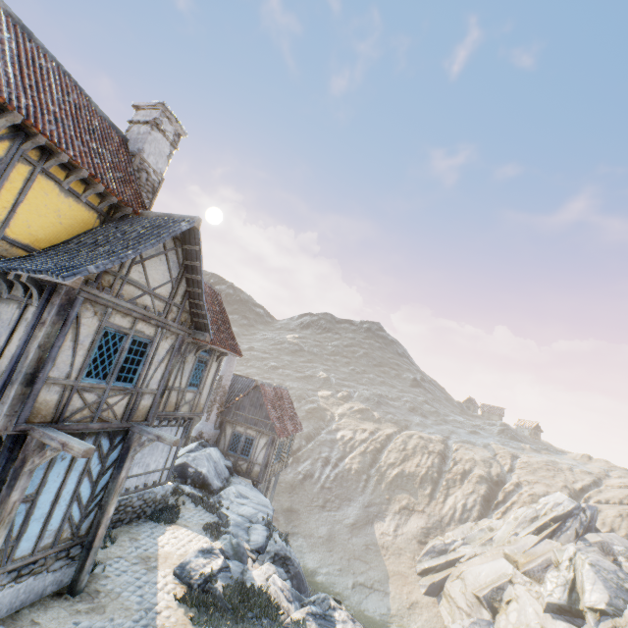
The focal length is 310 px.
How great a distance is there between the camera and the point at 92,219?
8.62 metres

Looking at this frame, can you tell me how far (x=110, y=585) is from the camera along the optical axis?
27.6ft

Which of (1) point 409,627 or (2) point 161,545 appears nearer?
(2) point 161,545

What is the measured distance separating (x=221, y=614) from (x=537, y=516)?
35205 millimetres

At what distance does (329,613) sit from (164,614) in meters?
4.57

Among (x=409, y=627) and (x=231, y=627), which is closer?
(x=231, y=627)

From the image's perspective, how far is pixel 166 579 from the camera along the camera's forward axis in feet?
30.2

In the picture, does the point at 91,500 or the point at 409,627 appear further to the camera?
the point at 409,627

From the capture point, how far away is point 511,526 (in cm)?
3238

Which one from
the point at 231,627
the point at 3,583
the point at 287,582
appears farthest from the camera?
the point at 287,582

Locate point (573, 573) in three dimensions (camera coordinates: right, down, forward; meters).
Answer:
(18.71, 18.71, 22.64)

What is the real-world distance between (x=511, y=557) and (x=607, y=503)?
2256 centimetres

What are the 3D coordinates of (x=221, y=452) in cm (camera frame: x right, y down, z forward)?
(-598, 896, 2027)

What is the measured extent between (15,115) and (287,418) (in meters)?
22.0

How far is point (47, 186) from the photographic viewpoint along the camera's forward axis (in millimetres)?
7398

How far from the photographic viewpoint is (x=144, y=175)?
448 inches

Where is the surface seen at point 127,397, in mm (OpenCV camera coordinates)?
(-5079, 2279, 8531)

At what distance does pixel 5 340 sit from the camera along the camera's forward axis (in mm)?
6422

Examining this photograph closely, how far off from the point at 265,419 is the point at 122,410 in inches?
527

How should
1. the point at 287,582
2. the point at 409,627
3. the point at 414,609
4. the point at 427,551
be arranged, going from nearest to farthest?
1. the point at 287,582
2. the point at 409,627
3. the point at 414,609
4. the point at 427,551

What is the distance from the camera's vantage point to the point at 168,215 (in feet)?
30.2

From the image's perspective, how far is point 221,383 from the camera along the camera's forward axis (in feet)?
71.5

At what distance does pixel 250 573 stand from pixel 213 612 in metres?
2.27
